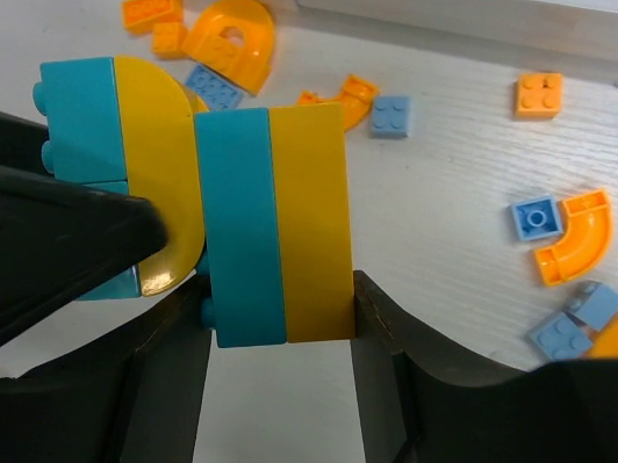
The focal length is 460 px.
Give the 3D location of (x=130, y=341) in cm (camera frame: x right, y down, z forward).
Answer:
(-3.5, 2.2, 8.9)

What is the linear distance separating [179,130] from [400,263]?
12.5 centimetres

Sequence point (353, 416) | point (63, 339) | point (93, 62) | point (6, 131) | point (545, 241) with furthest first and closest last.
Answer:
point (63, 339), point (353, 416), point (545, 241), point (6, 131), point (93, 62)

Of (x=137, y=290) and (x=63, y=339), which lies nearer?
(x=137, y=290)

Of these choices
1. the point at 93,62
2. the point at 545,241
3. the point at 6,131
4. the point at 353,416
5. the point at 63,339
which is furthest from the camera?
the point at 63,339

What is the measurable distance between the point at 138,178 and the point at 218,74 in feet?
0.441

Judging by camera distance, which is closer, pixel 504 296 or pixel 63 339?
pixel 504 296

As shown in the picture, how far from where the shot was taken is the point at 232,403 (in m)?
0.229

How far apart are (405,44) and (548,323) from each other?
0.444ft

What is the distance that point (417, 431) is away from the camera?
64mm

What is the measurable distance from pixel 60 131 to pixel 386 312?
0.304 feet

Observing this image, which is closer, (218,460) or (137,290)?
(137,290)

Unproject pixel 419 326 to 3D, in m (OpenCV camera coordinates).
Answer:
(0.023, 0.020, 0.097)

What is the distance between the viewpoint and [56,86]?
11.3cm

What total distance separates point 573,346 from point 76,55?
29.4 cm

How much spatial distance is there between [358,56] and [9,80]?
219mm

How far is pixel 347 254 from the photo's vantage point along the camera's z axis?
0.121m

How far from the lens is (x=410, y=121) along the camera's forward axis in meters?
0.209

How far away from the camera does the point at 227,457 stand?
0.229 m

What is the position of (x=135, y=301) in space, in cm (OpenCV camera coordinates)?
(-9.4, 3.8, 24.7)

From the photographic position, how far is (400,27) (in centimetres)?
21.1

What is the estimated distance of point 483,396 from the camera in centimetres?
4.3

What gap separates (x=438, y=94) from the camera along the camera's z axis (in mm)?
206
